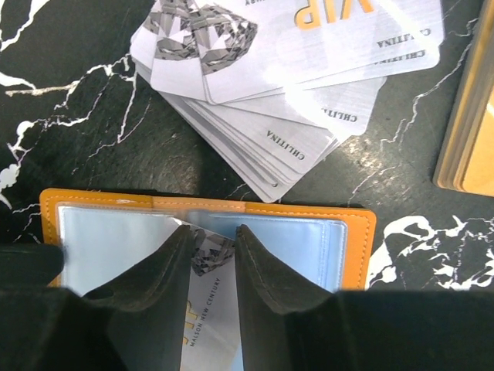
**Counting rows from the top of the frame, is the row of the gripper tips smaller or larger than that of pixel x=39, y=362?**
The row number is smaller for the gripper tips.

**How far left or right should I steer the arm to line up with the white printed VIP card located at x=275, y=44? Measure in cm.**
About 2.4 cm to the right, I think.

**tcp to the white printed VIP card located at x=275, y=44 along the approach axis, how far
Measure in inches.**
1.5 in or so.

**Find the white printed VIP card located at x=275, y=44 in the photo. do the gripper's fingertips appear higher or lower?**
In the photo, the gripper's fingertips appear lower than the white printed VIP card located at x=275, y=44.

